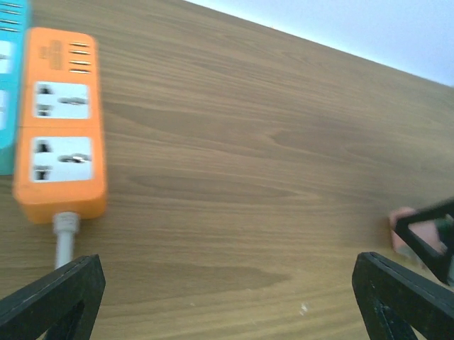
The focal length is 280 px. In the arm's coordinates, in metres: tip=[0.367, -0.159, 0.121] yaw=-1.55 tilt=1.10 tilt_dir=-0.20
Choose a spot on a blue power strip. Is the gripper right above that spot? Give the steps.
Blue power strip: pixel (15, 10)
Spot straight below the gripper: (162, 316)
Error right in the image ~ -0.153 m
Error up in the image ~ 0.210 m
Image right, in the arm's axes = (cos(yaw), sin(yaw)) = (cos(-1.55), sin(-1.55)) = (0.021, -1.000)
Image up, in the arm's axes = (-sin(yaw), cos(yaw)) = (1.000, 0.021)
Move = error right * image right + error up * image up = -0.153 * (0.021, -1.000) + 0.210 * (1.000, 0.021) = (0.207, 0.157) m
Target = tip + move = (0.367, -0.159) + (0.207, 0.157) = (0.574, -0.002) m
Distance to move = sqrt(0.207**2 + 0.157**2) = 0.260 m
Lined up (within 0.02 m)? 0.260 >= 0.02, so no
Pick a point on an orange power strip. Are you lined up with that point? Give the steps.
Orange power strip: pixel (60, 176)
Spot straight below the gripper: (162, 316)
Error right in the image ~ -0.078 m
Error up in the image ~ 0.070 m
Image right, in the arm's axes = (cos(yaw), sin(yaw)) = (cos(-1.55), sin(-1.55)) = (0.021, -1.000)
Image up, in the arm's axes = (-sin(yaw), cos(yaw)) = (1.000, 0.021)
Move = error right * image right + error up * image up = -0.078 * (0.021, -1.000) + 0.070 * (1.000, 0.021) = (0.068, 0.079) m
Target = tip + move = (0.367, -0.159) + (0.068, 0.079) = (0.435, -0.080) m
Distance to move = sqrt(0.068**2 + 0.079**2) = 0.104 m
Lined up (within 0.02 m)? 0.104 >= 0.02, so no
